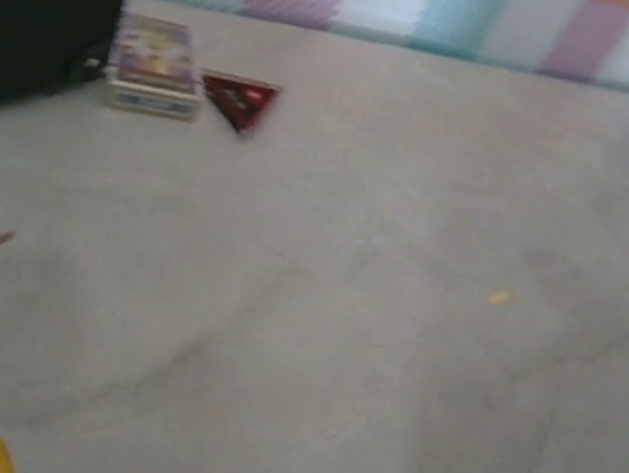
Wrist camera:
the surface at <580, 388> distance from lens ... 0.45 m
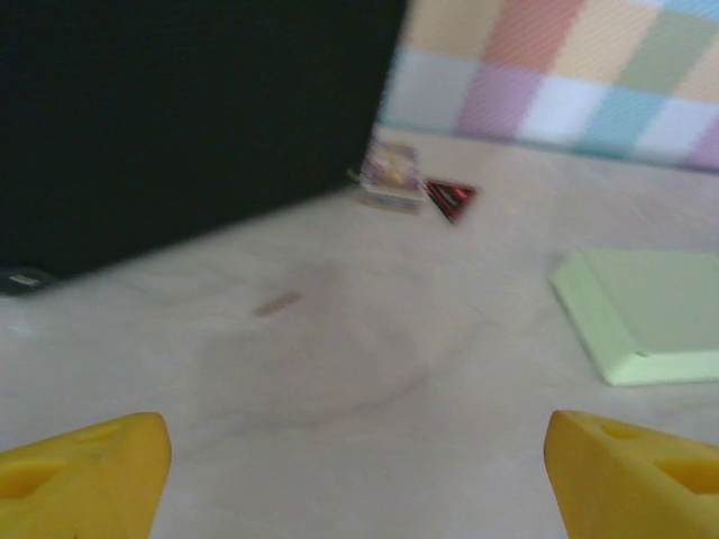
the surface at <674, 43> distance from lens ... 0.50 m
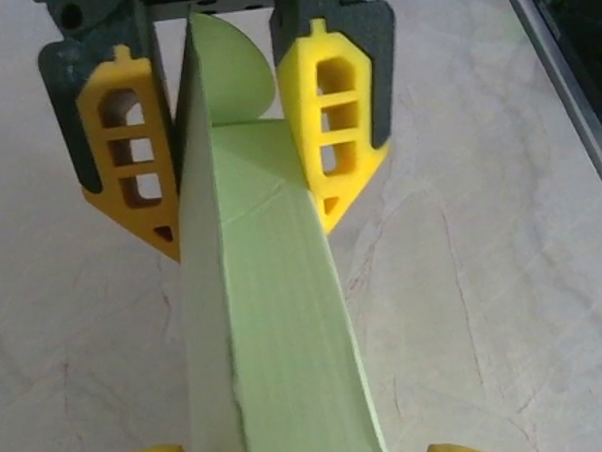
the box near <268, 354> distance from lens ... 0.12 m
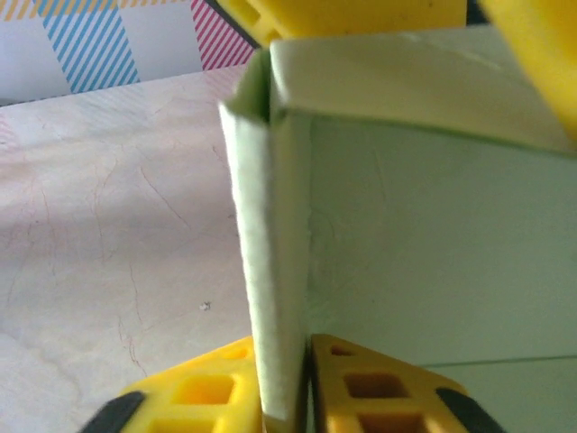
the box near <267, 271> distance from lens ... 0.05 m
